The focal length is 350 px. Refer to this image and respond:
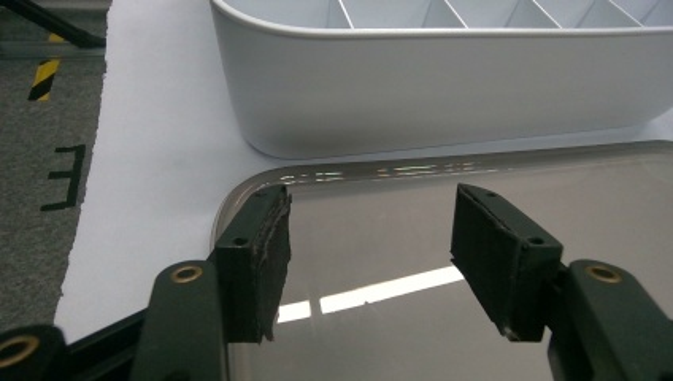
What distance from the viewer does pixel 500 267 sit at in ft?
0.256

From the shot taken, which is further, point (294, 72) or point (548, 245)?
point (294, 72)

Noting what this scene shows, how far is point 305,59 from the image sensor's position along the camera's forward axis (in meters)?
0.126

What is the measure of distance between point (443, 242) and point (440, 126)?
0.200 feet

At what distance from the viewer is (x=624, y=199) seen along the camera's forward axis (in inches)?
7.83

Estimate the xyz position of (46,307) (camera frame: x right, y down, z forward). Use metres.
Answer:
(-0.591, 0.237, 0.694)

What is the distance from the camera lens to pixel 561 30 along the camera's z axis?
14.2cm

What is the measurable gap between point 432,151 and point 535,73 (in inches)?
2.48

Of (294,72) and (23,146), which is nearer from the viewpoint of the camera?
(294,72)

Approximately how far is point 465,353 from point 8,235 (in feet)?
3.296

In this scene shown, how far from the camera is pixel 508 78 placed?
0.160m

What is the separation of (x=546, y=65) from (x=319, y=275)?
0.141 metres

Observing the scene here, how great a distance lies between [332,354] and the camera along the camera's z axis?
131mm

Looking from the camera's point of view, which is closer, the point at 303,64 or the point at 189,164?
the point at 303,64

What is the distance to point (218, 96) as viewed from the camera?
0.668ft

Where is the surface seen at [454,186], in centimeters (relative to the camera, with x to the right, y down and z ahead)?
(6.4, -0.2, 18.8)

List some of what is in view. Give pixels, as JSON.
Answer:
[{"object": "clear tray lid", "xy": [378, 237]}]

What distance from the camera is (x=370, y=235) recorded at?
0.536 ft
